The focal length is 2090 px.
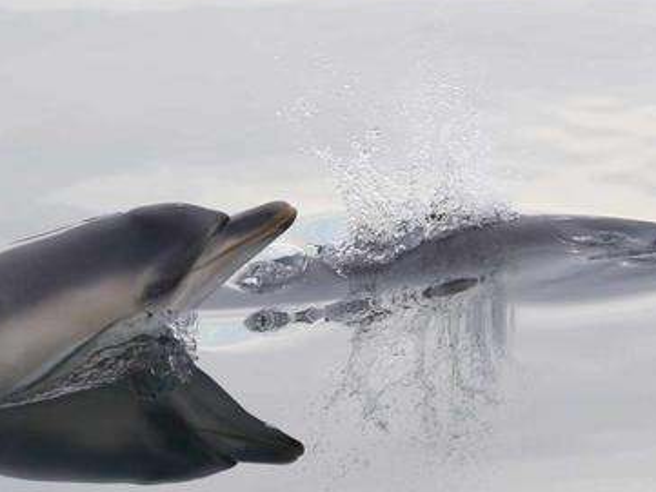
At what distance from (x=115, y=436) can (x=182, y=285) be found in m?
0.96

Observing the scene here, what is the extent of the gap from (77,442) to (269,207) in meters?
1.50

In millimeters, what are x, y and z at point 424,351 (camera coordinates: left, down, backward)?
(-447, 489, -9726)

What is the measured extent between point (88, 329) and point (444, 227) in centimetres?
274

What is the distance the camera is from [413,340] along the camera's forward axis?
9.88 meters

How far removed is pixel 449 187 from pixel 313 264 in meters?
1.13

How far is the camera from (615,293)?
10.5 metres

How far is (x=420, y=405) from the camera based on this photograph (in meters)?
8.96

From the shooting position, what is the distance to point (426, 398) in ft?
29.7

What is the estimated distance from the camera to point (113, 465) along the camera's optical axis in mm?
8351

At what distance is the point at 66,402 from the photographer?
913 cm

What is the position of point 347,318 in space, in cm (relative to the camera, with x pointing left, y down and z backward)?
(-10, 36, -1028)

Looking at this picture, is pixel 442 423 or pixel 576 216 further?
pixel 576 216

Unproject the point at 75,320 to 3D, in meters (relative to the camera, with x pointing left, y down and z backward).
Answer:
(1.11, 0.33, -9.18)

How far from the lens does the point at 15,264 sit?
9.17m

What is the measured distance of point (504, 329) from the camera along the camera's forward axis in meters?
10.0

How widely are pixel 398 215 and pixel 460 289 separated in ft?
3.68

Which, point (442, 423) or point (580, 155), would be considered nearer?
point (442, 423)

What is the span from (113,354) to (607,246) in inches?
117

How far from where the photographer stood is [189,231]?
942cm
